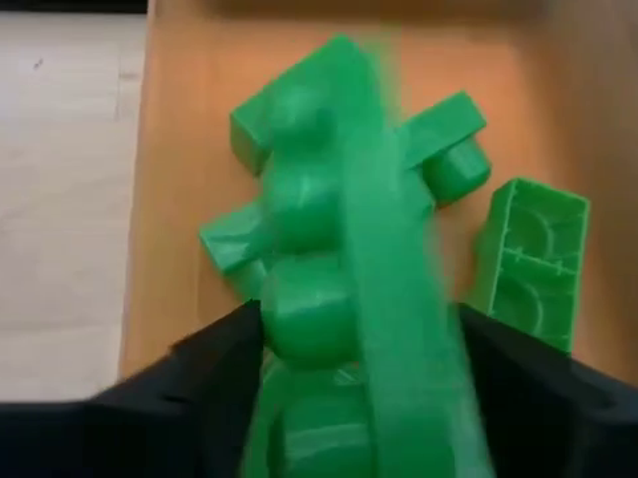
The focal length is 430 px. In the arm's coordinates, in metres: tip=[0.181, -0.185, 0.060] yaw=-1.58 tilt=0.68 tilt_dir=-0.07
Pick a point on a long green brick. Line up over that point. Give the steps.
Long green brick: at (348, 252)
Spot straight below the gripper: (359, 313)
Offset right in the image ≈ -0.003 m
Offset up in the image ≈ 0.013 m
Image right, in the arm's axes = (cos(yaw), sin(yaw)) = (cos(-1.58), sin(-1.58)) = (-0.009, -1.000)
Image up, in the arm's axes = (-sin(yaw), cos(yaw)) = (1.000, -0.009)
Move = offset right · image right + offset up · image up = -0.003 · (-0.009, -1.000) + 0.013 · (1.000, -0.009) = (0.013, 0.003) m
Goal = tip + move = (0.181, -0.185) + (0.013, 0.003) = (0.194, -0.182) m
Length of the move = √(0.013² + 0.003²) = 0.013 m
Lined up already (within 0.02 m)? 0.013 < 0.02, so yes
